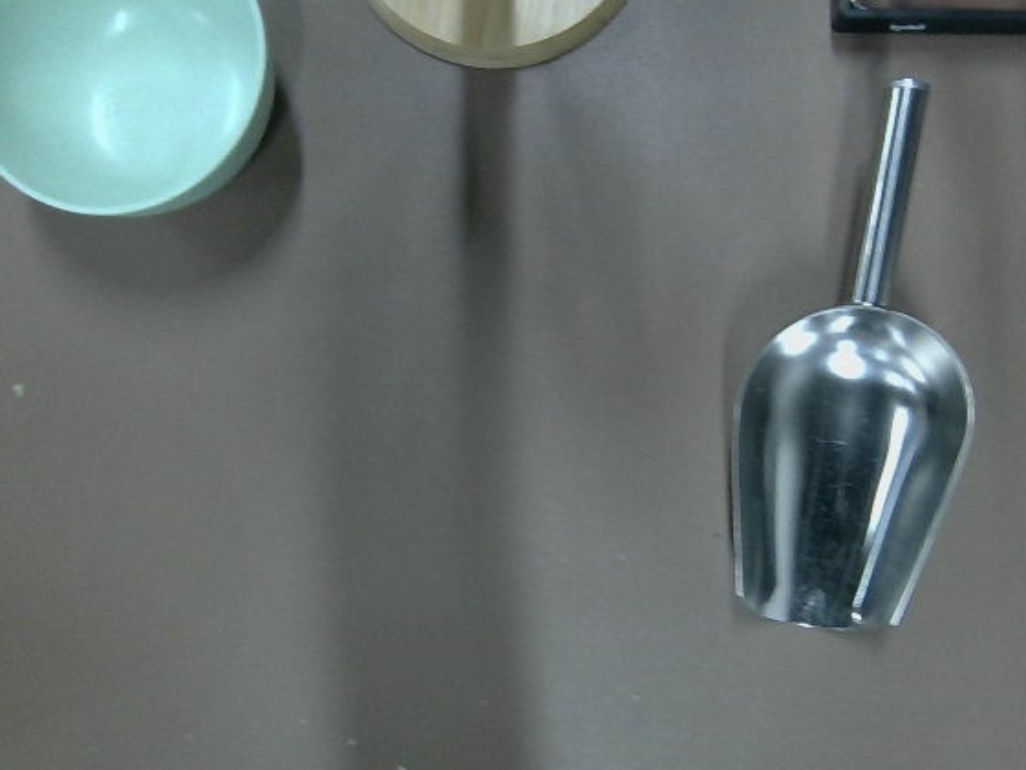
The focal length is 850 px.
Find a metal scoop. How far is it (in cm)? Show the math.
Position in the image: (849, 470)
Edge pixels: (785, 327), (973, 399)
Size in pixels = sqrt((973 - 785)^2 + (399 - 327)^2) = 201 px
True size ≈ 8.4 cm
Distance = focal length * true size / size in pixels = 850 * 8.4 / 201 = 35.5 cm
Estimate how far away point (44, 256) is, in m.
0.41
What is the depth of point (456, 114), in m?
0.41
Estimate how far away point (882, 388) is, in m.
0.37
